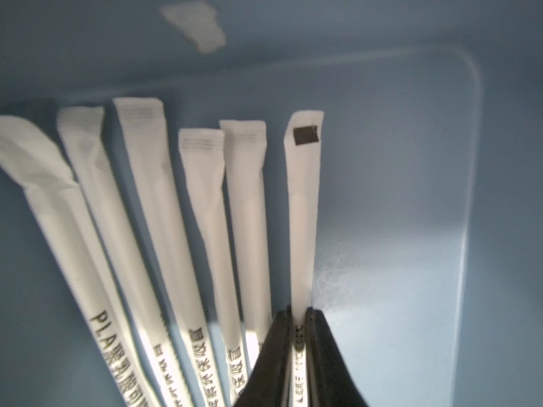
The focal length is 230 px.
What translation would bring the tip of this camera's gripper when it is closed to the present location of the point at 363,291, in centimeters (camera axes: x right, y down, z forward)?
(3.3, -1.0, 0.5)

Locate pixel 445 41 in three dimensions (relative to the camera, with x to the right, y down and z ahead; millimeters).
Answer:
(57, -50, 68)

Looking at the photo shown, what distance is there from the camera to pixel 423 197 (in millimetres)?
89

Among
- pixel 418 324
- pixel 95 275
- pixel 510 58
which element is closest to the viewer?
pixel 510 58

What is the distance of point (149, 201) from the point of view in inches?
3.12

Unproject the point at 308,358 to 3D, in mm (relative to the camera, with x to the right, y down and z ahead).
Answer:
(12, 47, 75)

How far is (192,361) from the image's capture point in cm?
10.2

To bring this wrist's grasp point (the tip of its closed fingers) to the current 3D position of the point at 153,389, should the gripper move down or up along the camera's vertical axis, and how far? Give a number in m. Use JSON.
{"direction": "down", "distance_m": 0.030}

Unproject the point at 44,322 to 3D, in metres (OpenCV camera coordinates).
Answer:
(-0.076, 0.038, 0.085)

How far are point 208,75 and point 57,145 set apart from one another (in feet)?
0.162

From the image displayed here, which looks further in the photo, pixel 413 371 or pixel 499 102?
pixel 413 371

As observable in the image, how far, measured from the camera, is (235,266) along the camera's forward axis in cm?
8.9

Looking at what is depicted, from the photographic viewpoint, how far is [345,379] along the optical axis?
63mm

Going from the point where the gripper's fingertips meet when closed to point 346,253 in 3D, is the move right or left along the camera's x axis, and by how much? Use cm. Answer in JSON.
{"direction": "right", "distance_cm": 2.3}

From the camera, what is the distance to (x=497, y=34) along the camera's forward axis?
5.9 cm

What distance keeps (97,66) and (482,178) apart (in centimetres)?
13.2

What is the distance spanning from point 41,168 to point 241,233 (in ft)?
0.200

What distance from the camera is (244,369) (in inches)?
2.71

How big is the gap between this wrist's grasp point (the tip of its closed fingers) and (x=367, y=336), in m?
0.042

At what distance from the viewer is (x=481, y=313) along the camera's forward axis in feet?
0.319

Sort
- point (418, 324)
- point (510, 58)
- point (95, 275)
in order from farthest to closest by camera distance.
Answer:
point (418, 324) → point (95, 275) → point (510, 58)

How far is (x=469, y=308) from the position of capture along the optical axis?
0.336 ft

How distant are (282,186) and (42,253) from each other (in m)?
0.079

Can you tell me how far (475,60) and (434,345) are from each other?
0.125m

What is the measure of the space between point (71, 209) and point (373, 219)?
107 millimetres

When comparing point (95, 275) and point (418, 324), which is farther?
point (418, 324)
